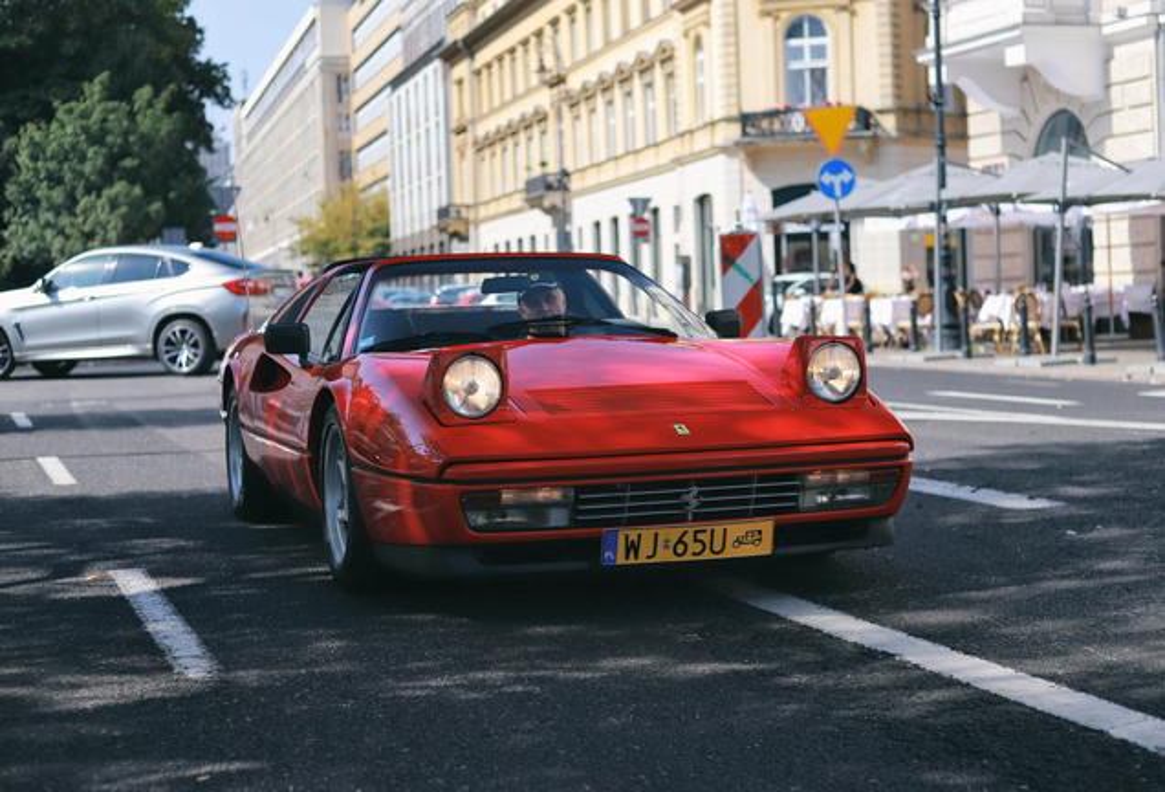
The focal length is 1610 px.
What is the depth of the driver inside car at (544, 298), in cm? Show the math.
Opposite edges: (517, 301), (566, 301)
Physical size ≈ 19.3 cm
Apparent size = 566 - 517 = 49 px
Depth = focal length * physical size / apparent size = 1610 * 19.3 / 49 = 634.1 cm
